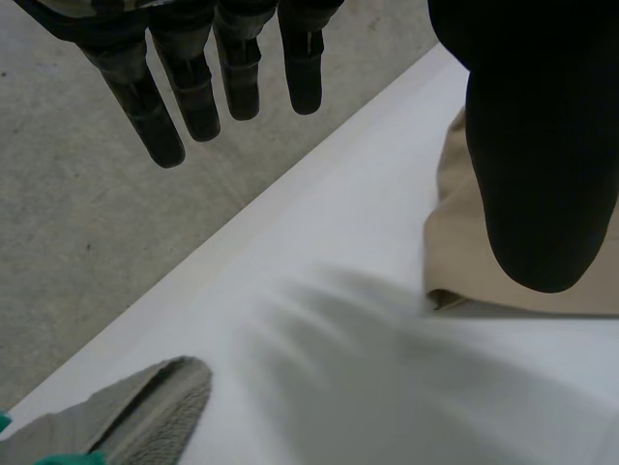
1. Can you tell how far the floor at [77, 223] is from the camera?
[A] 30 centimetres
[B] 51 centimetres
[C] 17 centimetres
B
2. Can you tell how far the point at [77, 387] is from the camera?
[A] 21 centimetres
[B] 77 centimetres
[C] 40 centimetres
C
3. Can you tell how far the tan garment at [450, 254] is from the camera?
[A] 13 centimetres
[B] 32 centimetres
[C] 20 centimetres
C
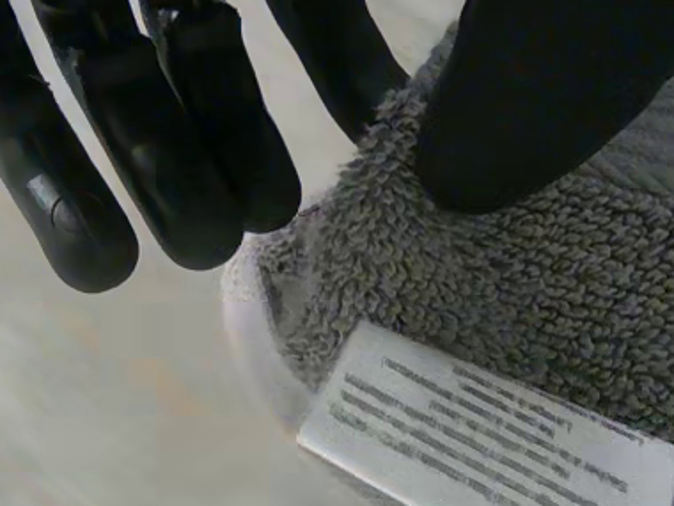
4. Can you tell how far the point at [325, 498] is from the camera?
[A] 82 centimetres
[B] 132 centimetres
[C] 52 centimetres
[D] 211 centimetres
C
5. Can you tell how far the point at [197, 451] is from the camera?
[A] 112 centimetres
[B] 54 centimetres
[C] 26 centimetres
B
6. Can you tell how far the point at [275, 84] is from the camera?
[A] 34 centimetres
[B] 61 centimetres
B
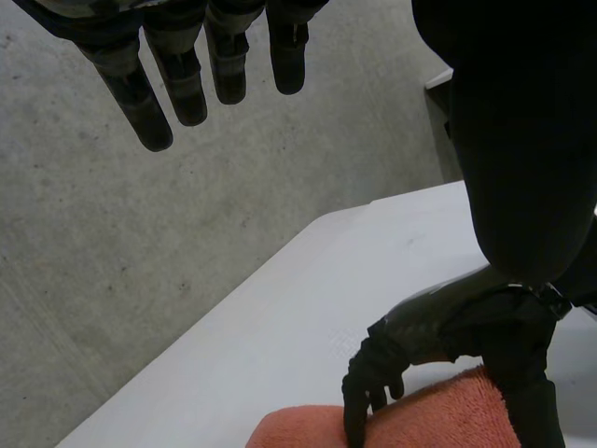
7. Can you tell how far the point at [404, 19] is from the camera?
[A] 319 centimetres
[B] 161 centimetres
[C] 634 centimetres
[D] 1259 centimetres
B
8. Can you tell how far the point at [549, 318] is from the camera?
[A] 19 centimetres
[B] 13 centimetres
A
9. Can you tell how far the grey wall at [94, 279] is from the camera?
[A] 62 centimetres
[B] 105 centimetres
[C] 36 centimetres
A
